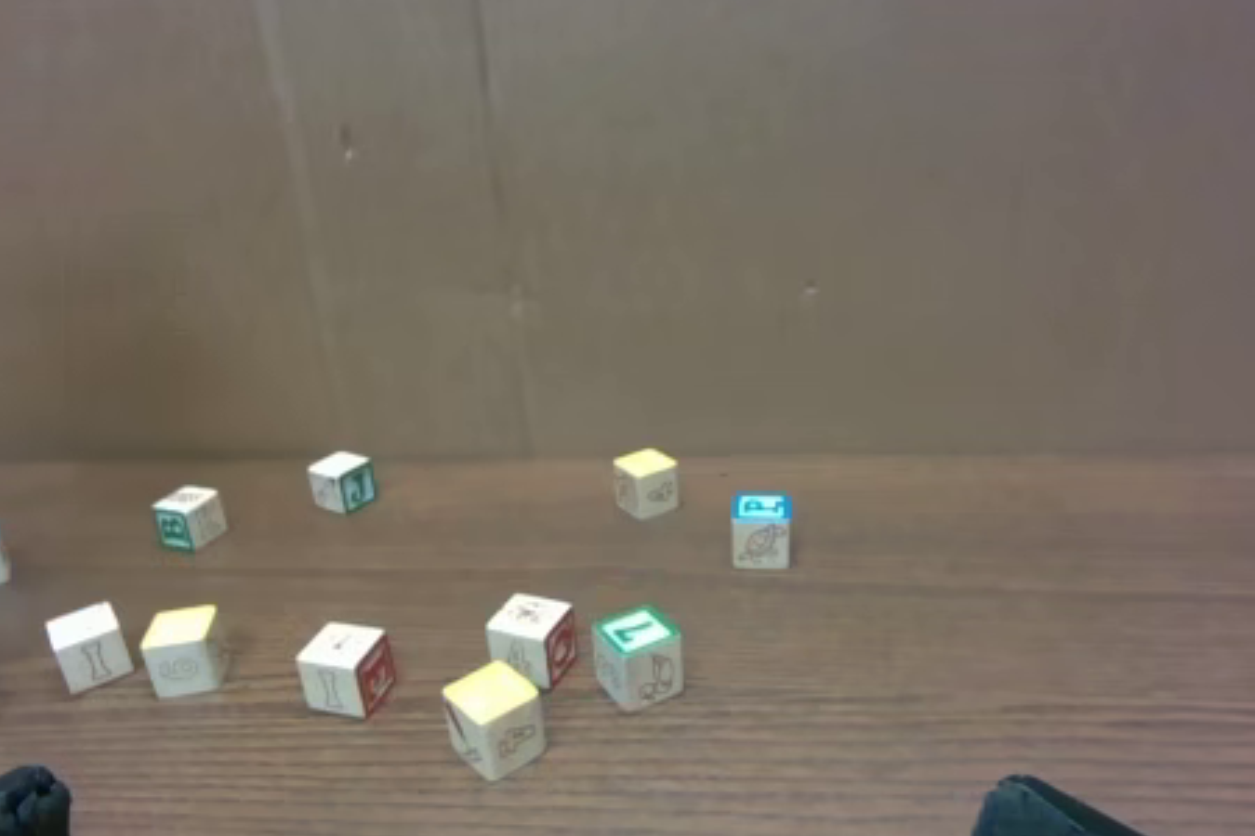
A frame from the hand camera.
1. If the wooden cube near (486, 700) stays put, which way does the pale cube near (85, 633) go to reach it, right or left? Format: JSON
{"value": "right"}
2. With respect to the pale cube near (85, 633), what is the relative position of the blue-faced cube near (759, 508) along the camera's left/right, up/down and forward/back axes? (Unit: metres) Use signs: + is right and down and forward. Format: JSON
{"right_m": 0.34, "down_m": -0.06, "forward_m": 0.04}
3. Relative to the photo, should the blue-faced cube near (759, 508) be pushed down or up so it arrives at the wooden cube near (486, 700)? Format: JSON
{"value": "down"}
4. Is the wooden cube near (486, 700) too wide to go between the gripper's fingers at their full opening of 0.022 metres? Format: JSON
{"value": true}
